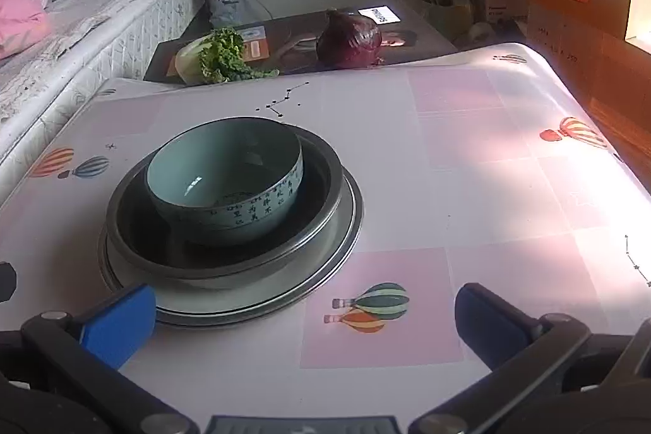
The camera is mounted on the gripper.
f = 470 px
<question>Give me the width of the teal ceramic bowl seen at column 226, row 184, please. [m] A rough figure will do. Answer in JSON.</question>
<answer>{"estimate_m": 0.10}</answer>
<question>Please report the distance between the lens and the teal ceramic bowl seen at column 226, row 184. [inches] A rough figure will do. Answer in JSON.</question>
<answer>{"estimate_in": 15}</answer>
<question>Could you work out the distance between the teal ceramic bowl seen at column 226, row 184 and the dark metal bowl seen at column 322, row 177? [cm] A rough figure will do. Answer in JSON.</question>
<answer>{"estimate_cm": 9}</answer>
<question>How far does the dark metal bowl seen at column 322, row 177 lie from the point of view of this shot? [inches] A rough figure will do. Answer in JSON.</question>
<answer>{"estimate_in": 13}</answer>
